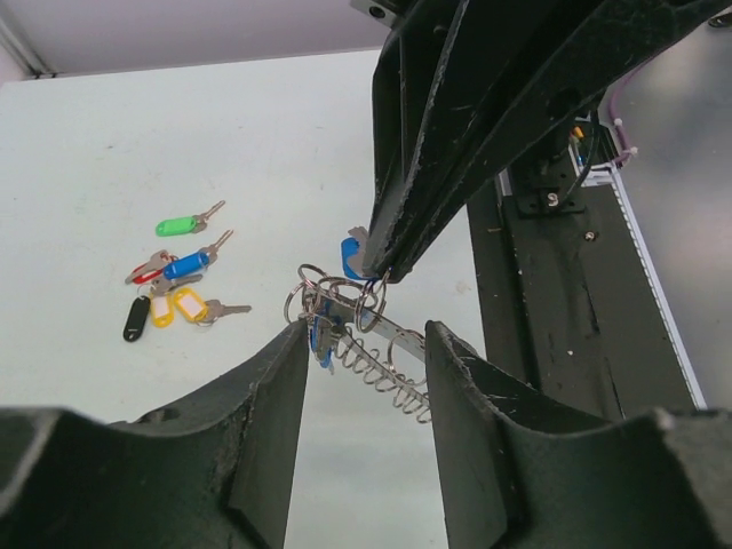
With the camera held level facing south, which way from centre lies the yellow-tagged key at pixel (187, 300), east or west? east
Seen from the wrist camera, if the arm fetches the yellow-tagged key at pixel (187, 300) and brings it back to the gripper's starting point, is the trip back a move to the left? no
